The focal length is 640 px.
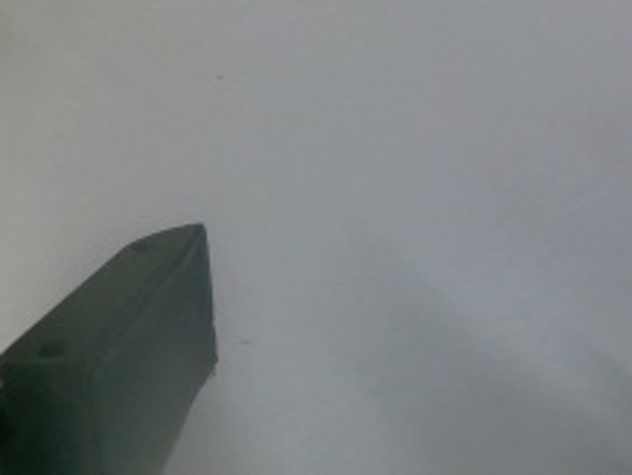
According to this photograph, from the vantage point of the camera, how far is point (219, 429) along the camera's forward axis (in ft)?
0.465

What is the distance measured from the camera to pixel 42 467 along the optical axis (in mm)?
69

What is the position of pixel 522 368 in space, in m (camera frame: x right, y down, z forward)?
(0.044, 0.028, 0.130)

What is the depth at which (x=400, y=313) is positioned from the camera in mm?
145

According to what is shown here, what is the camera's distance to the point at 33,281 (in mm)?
181

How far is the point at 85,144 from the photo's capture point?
20.6cm

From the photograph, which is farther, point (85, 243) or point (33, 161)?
point (33, 161)

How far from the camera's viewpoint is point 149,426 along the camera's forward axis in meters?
0.079

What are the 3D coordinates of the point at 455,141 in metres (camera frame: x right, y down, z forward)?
(0.038, -0.026, 0.169)

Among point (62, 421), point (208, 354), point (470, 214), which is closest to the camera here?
point (62, 421)

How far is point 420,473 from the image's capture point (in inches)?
4.87

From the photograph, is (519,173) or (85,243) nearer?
(519,173)

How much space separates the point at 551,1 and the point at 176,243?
157mm

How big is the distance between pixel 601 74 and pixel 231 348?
12.4cm

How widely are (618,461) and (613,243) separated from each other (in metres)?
0.050

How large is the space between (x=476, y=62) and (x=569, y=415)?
0.354 feet

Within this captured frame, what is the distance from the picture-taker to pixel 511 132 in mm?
166

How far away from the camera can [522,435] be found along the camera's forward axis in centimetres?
12.3

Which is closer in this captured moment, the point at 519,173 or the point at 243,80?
the point at 519,173

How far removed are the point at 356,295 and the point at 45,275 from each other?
0.087 metres

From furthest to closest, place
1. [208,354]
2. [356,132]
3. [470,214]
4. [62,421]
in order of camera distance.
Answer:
[356,132] > [470,214] > [208,354] > [62,421]

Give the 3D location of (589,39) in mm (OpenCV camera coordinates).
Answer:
(82, -59, 178)

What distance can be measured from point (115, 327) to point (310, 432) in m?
0.073
